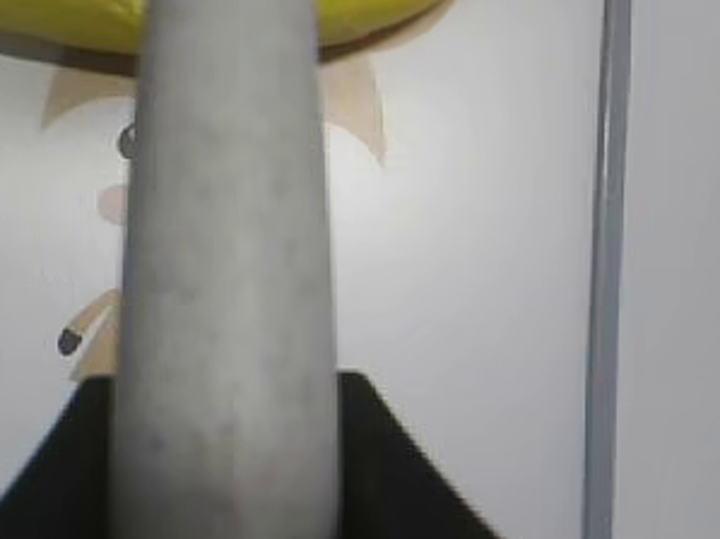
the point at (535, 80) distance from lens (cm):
31.0
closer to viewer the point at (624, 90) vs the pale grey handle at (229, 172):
pale grey handle at (229, 172)
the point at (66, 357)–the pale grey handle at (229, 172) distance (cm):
20.9
